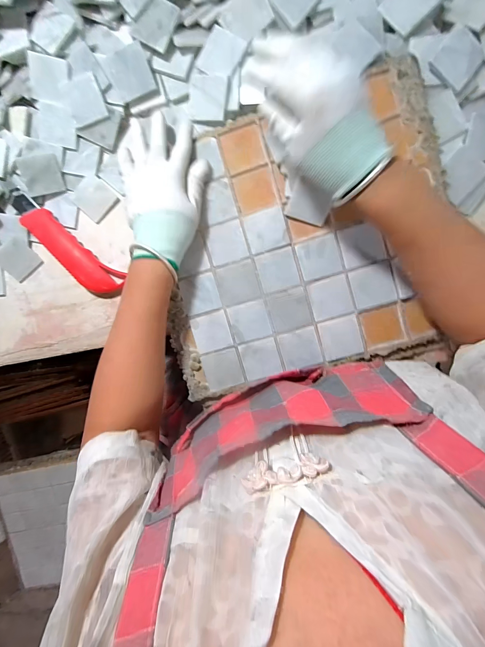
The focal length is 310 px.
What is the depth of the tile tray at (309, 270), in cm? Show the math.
Endpoints: (387, 56), (387, 352)
True size ≈ 36.9 cm
Apparent size = 352 - 56 = 296 px
Distance from the camera = focal length · true size / apparent size = 310 · 36.9 / 296 = 38.6 cm
